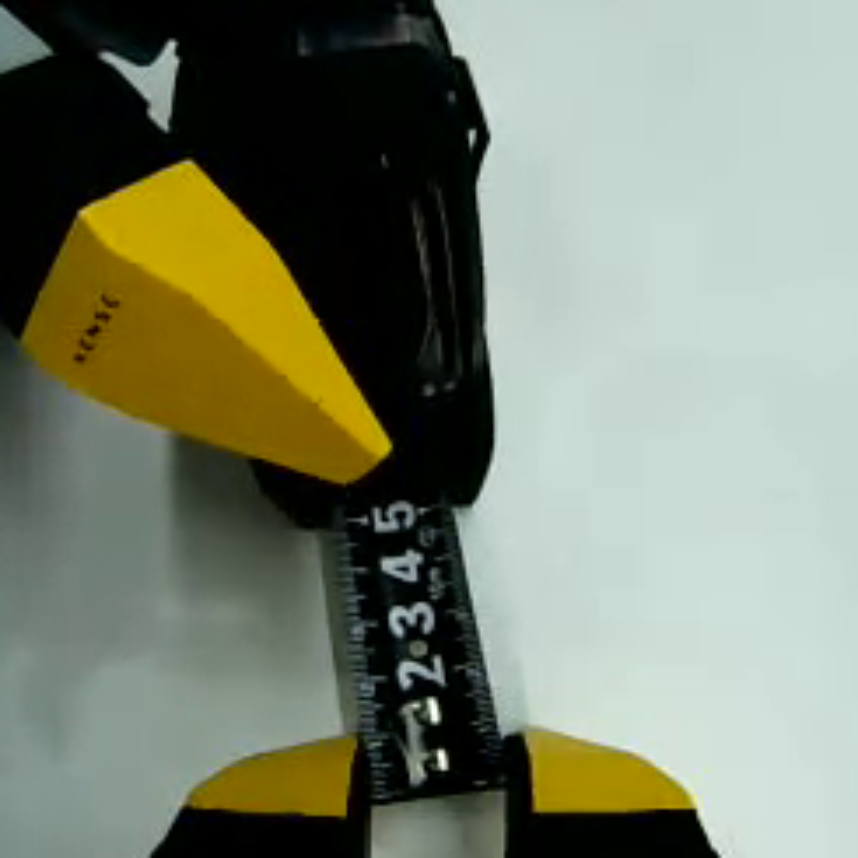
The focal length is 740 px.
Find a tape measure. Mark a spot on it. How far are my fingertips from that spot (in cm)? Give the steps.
Where the fingertips would meet: at (462, 706), depth ~ 12.5 cm
Tape measure: at (425, 723), depth ~ 10.9 cm
Forward = object depth - fingertip depth = 10.9 - 12.5 = -1.6 cm
Right of the fingertips ~ -0.6 cm
Down from the fingertips ~ -0.5 cm
Total distance = sqrt(forward**2 + right**2 + down**2) = sqrt((-1.6)**2 + (-0.6)**2 + (-0.5)**2) = 1.8 cm
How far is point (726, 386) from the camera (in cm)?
16.2
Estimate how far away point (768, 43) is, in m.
0.23
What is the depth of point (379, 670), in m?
0.12
